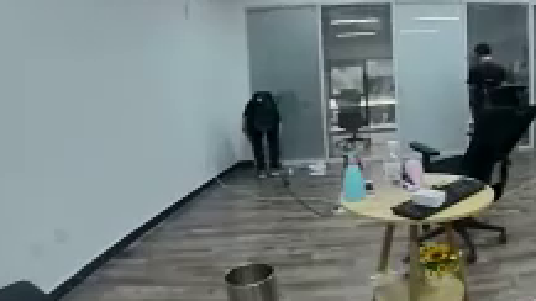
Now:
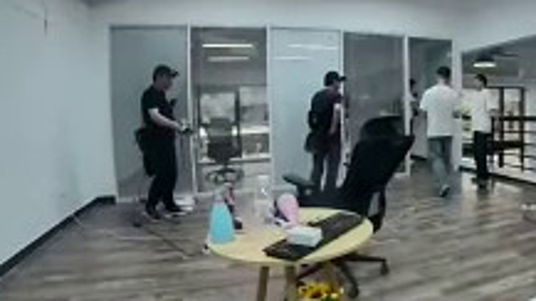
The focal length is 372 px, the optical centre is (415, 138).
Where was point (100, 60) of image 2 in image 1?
[238, 40]
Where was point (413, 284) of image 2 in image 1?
[530, 255]
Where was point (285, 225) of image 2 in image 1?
[411, 188]
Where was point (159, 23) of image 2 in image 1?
[290, 4]
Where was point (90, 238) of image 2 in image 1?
[231, 197]
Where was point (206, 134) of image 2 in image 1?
[336, 105]
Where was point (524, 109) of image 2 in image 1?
out of view
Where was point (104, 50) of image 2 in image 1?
[242, 31]
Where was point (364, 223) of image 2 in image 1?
[485, 190]
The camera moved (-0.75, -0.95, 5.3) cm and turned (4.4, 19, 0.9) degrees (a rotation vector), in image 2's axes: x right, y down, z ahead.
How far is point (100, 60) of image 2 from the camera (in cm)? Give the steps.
Same point in image 1: (238, 40)
Lens distortion: too large to triangulate
Depth by eye ≈ 392.8 cm
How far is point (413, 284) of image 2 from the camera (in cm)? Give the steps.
Same point in image 1: (530, 255)
Lens distortion: too large to triangulate
Depth by eye ≈ 233.5 cm
